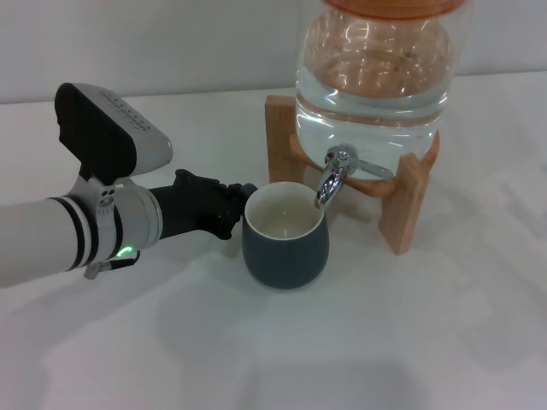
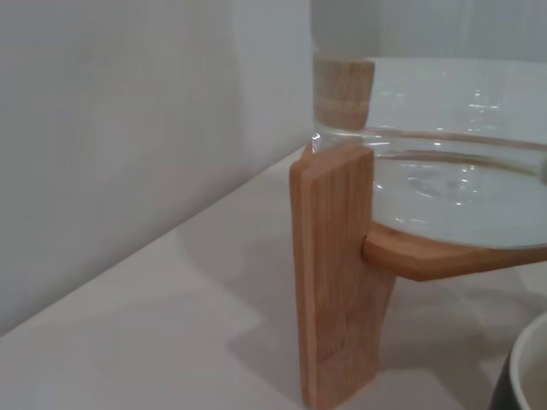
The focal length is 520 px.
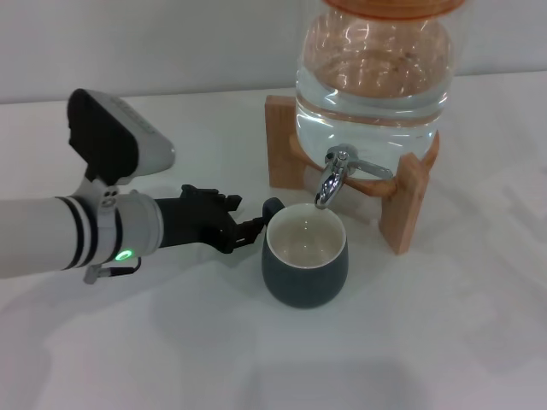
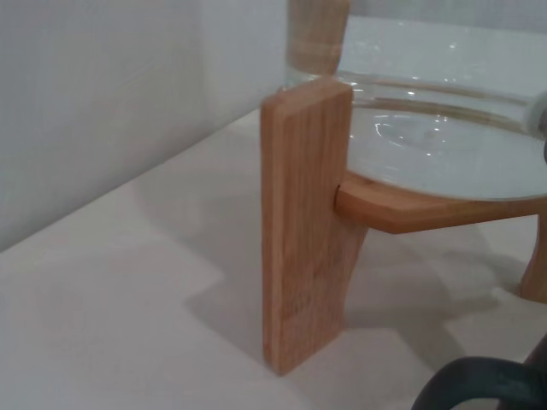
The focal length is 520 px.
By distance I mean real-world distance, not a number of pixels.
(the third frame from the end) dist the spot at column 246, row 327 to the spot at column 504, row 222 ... 0.163 m
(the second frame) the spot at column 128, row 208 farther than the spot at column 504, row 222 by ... 0.157 m
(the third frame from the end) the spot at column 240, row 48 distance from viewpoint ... 0.391 m
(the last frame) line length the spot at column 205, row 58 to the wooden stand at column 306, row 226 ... 0.234 m
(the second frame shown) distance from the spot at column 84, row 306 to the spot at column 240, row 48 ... 0.214 m
